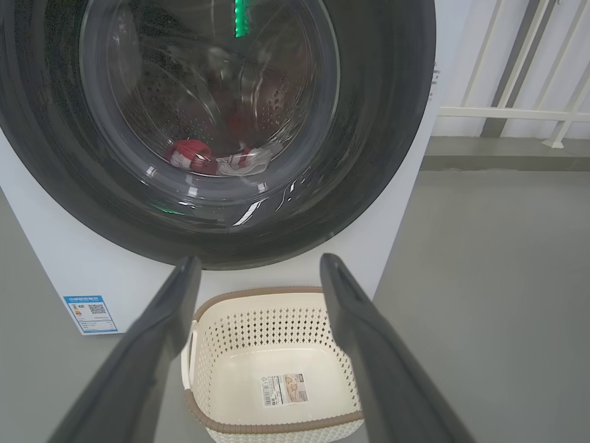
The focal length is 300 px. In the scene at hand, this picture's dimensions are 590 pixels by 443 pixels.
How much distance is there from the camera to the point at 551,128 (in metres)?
1.663

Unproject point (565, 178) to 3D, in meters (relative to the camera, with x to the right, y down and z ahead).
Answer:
(1.249, -0.199, 1.497)

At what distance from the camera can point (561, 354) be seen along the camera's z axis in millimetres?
674

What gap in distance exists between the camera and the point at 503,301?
792 mm

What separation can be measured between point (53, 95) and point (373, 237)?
50.6 centimetres

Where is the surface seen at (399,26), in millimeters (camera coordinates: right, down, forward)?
(107, -200, 328)

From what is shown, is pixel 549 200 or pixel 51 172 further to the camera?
pixel 549 200

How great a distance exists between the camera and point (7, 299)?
643 mm

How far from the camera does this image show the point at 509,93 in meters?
1.504

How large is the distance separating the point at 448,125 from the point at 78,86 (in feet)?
5.695

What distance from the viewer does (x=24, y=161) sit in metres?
0.334

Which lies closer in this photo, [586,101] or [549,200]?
[549,200]

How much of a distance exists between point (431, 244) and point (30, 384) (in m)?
1.062

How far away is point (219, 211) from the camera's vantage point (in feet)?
1.440

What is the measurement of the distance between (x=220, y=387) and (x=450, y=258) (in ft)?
2.395

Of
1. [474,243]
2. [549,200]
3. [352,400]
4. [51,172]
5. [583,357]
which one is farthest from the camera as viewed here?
[549,200]

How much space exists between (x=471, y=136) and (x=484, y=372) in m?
1.403

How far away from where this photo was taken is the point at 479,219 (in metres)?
1.119

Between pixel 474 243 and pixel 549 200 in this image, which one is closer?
pixel 474 243

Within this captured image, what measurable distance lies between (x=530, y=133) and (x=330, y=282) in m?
2.065

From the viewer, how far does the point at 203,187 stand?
47.2 cm

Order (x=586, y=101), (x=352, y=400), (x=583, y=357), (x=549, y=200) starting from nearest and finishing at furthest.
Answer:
1. (x=352, y=400)
2. (x=583, y=357)
3. (x=549, y=200)
4. (x=586, y=101)

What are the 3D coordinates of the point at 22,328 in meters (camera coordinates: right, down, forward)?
(-0.608, 0.238, 0.584)
